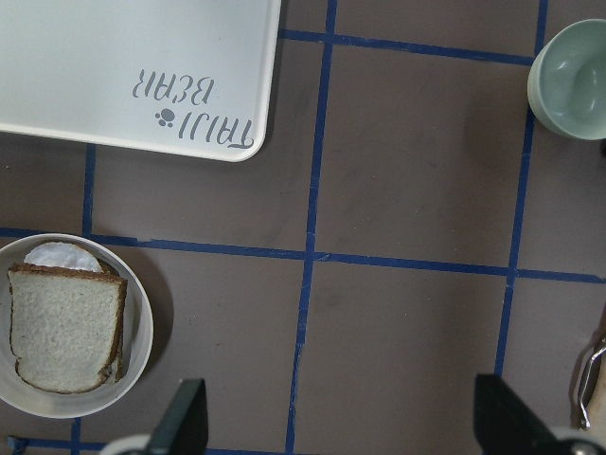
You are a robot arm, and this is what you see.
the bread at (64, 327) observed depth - 45.5cm.
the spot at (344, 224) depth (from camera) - 49.8cm.
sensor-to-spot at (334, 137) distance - 48.9cm.
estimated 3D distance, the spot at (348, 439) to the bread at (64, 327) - 34.3cm.
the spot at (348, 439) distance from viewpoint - 52.0cm.
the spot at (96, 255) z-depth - 47.4cm.
